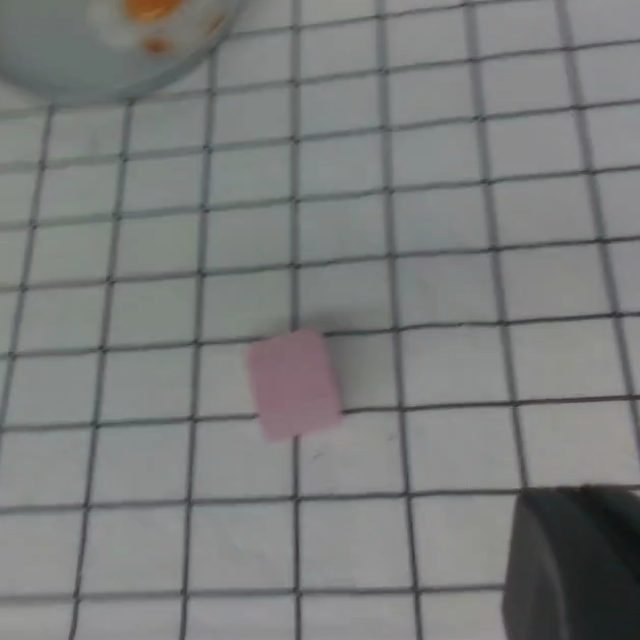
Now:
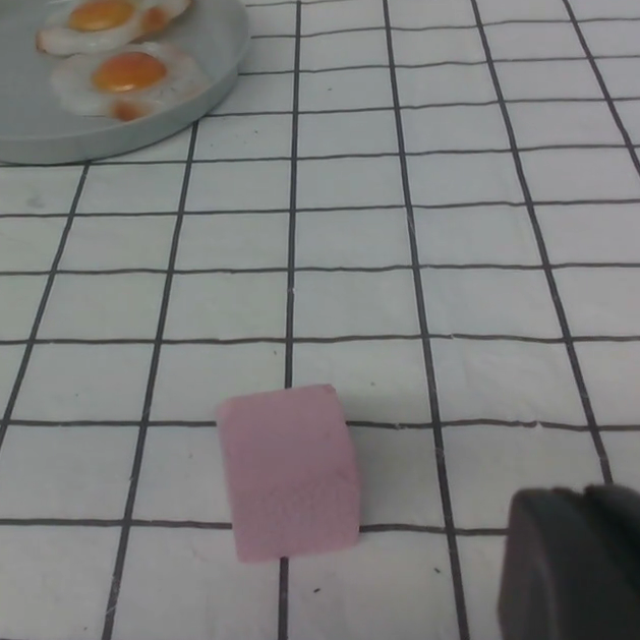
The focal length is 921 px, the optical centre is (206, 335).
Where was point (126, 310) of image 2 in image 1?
[175, 249]
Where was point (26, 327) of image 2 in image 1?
[104, 269]
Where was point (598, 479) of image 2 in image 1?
[502, 365]
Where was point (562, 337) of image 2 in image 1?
[490, 248]
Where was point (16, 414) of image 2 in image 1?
[110, 343]
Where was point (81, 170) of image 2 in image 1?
[126, 108]
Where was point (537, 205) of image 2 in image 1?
[488, 119]
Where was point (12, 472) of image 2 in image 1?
[115, 388]
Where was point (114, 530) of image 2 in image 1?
[185, 425]
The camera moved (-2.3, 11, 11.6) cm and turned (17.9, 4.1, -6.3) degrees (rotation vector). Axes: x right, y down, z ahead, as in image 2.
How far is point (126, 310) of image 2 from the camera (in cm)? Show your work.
Same point in image 1: (175, 249)
Lens distortion: small
Without the rotation = (175, 249) rotated by (-17.9, -4.1, 6.3) degrees = (101, 533)
Shift in y = 533 - 310 = 223 px
Pixels from centre = 533 - 335 = 198 px
Depth = (focal length * move down - pixels from centre * move ahead) / shift = (921 * 11 - 198 * 11.6) / 223 = (10131 - 2296.8) / 223 = 7834.2 / 223 = 35.1 cm
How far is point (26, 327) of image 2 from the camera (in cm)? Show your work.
Same point in image 1: (104, 269)
Lens distortion: small
Without the rotation = (104, 269) rotated by (-17.9, -4.1, 6.3) degrees = (25, 546)
Shift in y = 546 - 327 = 219 px
Pixels from centre = 546 - 335 = 211 px
Depth = (focal length * move down - pixels from centre * move ahead) / shift = (921 * 11 - 211 * 11.6) / 219 = (10131 - 2447.6) / 219 = 7683.4 / 219 = 35.1 cm
